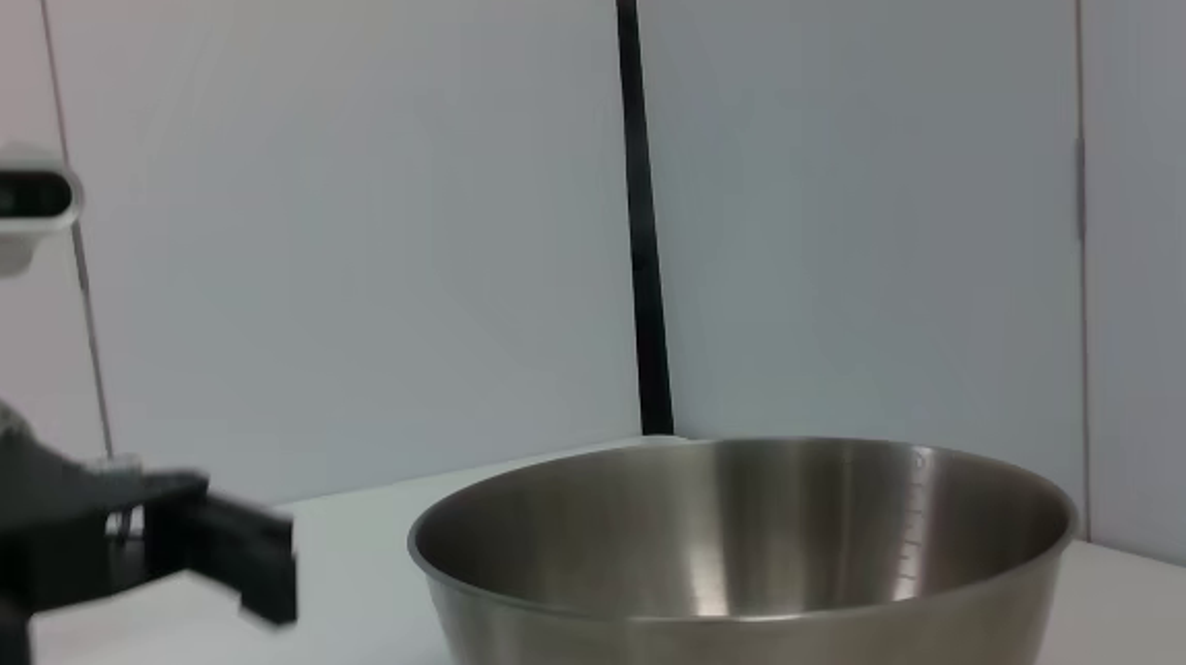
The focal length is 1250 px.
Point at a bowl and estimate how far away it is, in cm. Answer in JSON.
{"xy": [742, 637], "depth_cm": 33.7}
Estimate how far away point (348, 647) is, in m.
0.59
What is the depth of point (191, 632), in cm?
63.0
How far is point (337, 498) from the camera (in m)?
0.89
